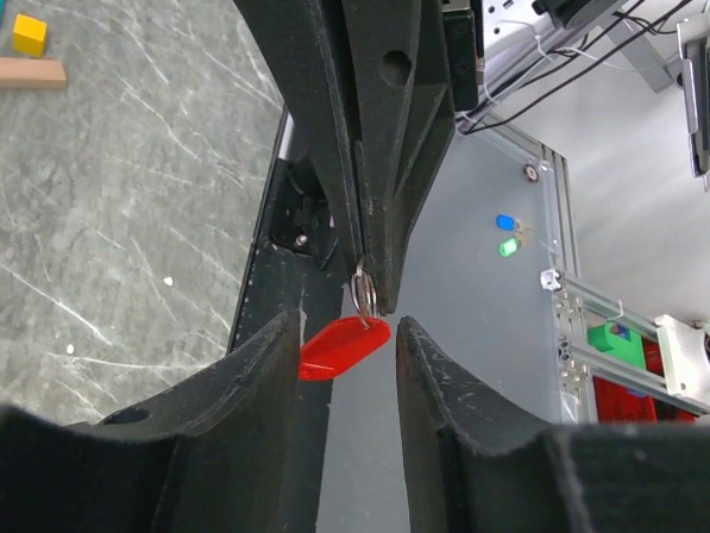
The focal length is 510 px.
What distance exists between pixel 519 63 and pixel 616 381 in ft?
1.782

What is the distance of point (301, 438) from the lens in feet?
1.712

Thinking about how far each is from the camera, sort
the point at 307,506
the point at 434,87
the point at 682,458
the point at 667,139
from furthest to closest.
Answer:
1. the point at 667,139
2. the point at 307,506
3. the point at 434,87
4. the point at 682,458

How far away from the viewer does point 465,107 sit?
0.193 m

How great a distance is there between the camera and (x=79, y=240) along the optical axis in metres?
0.483

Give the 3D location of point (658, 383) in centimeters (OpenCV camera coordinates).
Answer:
(53.2, 20.6, 88.1)

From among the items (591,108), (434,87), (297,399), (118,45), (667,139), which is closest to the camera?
(434,87)

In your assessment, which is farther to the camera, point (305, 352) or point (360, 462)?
point (360, 462)

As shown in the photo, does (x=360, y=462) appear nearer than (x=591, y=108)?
Yes

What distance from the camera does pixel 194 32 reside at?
646 millimetres

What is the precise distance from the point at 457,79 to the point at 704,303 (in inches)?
83.71

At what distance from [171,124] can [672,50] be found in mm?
674

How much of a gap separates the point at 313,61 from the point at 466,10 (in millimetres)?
52

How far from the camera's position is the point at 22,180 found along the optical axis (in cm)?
47.6

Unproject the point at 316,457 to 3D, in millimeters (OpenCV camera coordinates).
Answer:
(-38, 194, 523)

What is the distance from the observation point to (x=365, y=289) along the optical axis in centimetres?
16.7

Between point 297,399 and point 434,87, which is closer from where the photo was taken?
point 434,87

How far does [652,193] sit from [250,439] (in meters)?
1.485

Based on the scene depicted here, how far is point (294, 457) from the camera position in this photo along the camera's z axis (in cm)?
51.0

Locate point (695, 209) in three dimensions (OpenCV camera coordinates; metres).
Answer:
(0.932, -0.155, 1.370)

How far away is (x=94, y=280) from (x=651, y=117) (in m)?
1.110

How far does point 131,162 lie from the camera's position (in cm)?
53.9

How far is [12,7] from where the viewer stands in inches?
20.94
